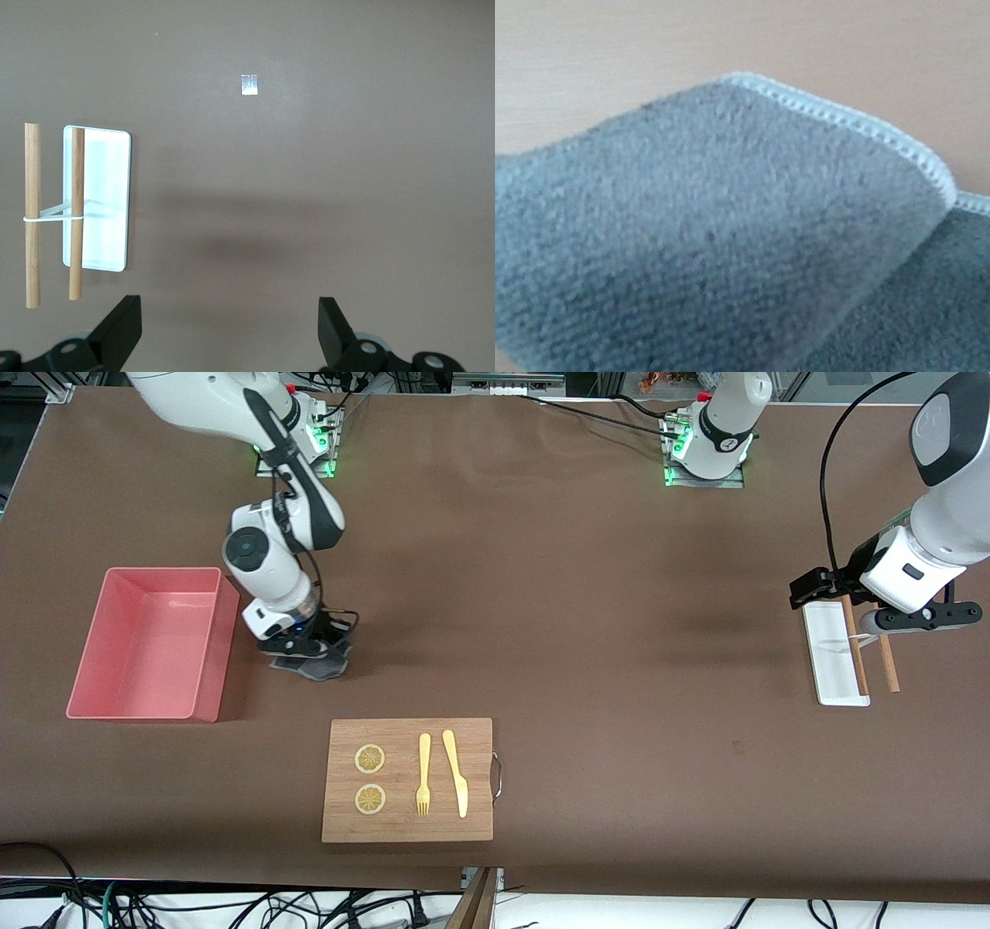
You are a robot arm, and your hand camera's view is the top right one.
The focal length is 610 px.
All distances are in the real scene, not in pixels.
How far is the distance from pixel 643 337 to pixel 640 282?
0.011 m

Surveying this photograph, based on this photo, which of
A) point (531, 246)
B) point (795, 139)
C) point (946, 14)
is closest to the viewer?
point (531, 246)

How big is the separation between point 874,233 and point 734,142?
0.039 m

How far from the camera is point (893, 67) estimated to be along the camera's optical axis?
17.7 centimetres

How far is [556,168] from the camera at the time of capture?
135mm

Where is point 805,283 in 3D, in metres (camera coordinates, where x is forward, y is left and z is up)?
(0.129, -0.013, -0.021)

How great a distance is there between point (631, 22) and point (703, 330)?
10.2cm

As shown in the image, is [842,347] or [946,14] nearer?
[842,347]

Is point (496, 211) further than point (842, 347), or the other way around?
point (842, 347)

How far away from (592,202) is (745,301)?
0.039 meters

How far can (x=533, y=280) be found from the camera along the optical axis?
0.119m

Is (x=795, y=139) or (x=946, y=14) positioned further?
(x=946, y=14)

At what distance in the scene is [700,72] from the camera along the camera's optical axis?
0.592 feet

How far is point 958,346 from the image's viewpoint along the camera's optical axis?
0.158 m

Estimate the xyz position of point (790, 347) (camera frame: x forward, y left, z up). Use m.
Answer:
(0.129, -0.010, -0.035)

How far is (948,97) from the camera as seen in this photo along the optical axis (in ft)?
0.576

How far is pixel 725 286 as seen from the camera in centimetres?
12.4

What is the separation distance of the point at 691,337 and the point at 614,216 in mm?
30

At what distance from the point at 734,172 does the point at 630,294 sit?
3.6 cm

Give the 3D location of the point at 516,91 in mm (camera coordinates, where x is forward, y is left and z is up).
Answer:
(184, 68, 28)

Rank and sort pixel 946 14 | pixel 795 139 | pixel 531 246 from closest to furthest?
pixel 531 246 < pixel 795 139 < pixel 946 14

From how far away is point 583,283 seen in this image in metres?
0.120

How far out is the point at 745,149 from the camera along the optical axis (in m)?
0.141
